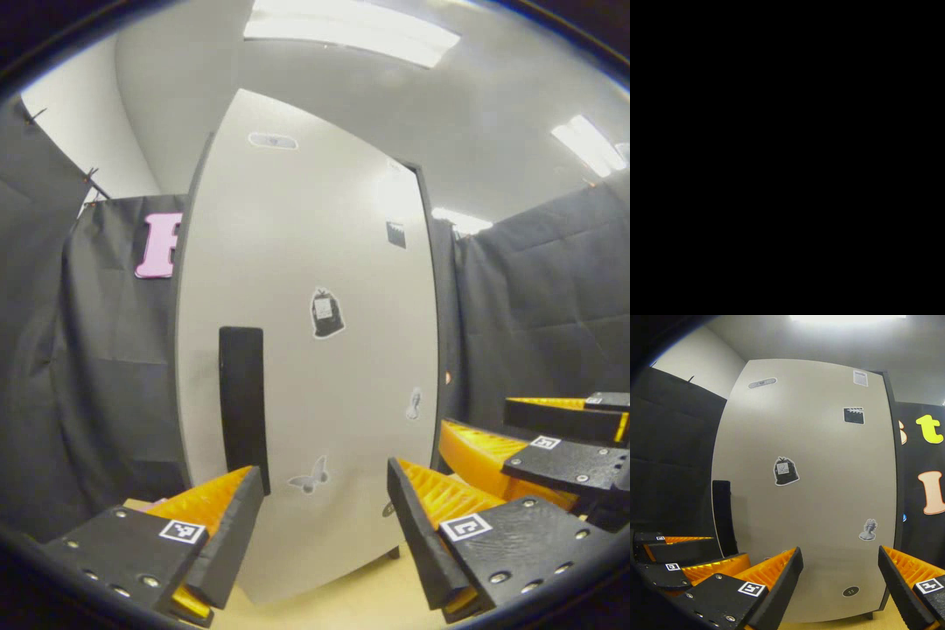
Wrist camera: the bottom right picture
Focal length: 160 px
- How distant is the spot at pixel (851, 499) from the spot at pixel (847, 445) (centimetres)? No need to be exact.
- 11 centimetres
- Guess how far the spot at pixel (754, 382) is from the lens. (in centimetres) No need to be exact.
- 26 centimetres
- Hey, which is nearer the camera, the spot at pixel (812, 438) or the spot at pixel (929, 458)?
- the spot at pixel (812, 438)
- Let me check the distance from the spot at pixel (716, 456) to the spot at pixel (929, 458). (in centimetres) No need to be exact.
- 103 centimetres
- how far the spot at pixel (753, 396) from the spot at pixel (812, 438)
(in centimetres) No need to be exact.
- 14 centimetres
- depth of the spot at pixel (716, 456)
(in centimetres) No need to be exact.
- 23 centimetres
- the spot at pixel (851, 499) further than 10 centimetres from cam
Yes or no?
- yes
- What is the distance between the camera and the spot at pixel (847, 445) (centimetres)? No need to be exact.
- 25 centimetres
